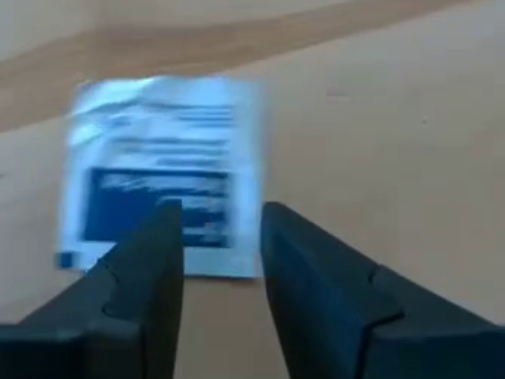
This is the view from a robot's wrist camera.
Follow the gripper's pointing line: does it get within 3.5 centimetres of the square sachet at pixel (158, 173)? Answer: yes
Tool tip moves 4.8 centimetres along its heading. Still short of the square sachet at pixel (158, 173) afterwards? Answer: no
